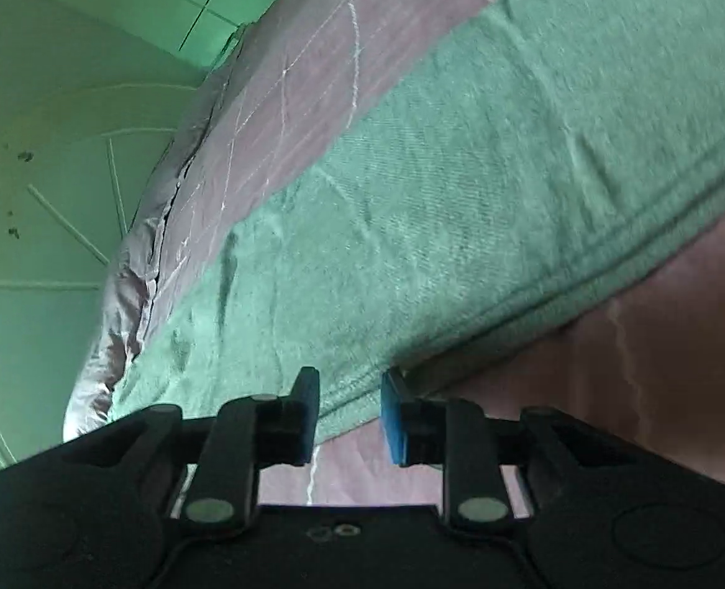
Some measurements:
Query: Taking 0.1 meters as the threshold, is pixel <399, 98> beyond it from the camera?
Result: Yes
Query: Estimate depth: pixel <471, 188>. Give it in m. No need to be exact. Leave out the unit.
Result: 0.19
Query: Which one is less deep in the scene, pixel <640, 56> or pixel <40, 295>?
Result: pixel <640, 56>
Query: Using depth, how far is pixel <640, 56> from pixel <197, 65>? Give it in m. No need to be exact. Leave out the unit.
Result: 2.26
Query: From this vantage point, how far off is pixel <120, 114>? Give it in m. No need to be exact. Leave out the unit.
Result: 1.51
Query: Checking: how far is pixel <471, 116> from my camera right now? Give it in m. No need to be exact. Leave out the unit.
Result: 0.21
